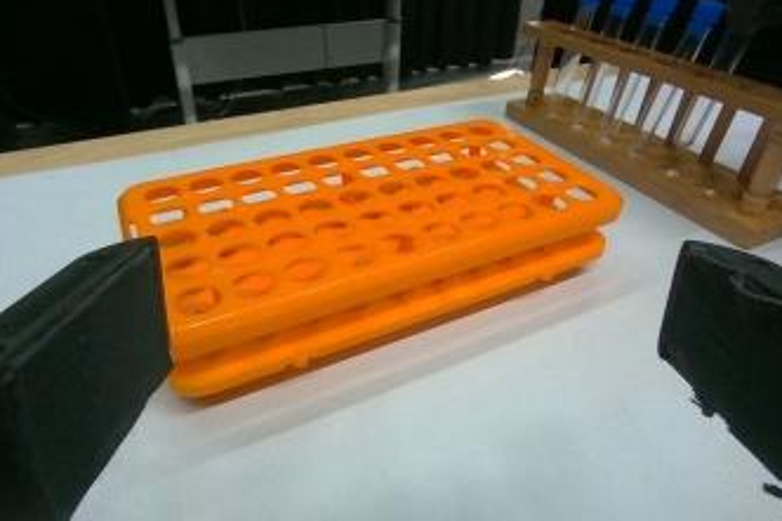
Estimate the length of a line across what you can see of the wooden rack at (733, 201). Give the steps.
Real size ≈ 9.0 cm
Opposite edges: (653, 195), (692, 64)
Size in pixels = sqrt((692 - 653)^2 + (195 - 64)^2) = 137 px
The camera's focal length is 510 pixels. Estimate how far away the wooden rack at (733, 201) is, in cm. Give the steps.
Distance = focal length * real size / size in pixels = 510 * 9.0 / 137 = 33.5 cm
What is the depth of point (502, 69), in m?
2.673
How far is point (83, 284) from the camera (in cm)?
7.1
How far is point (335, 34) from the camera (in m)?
1.792
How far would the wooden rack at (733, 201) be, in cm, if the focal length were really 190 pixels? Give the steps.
Distance = focal length * real size / size in pixels = 190 * 9.0 / 137 = 12.5 cm
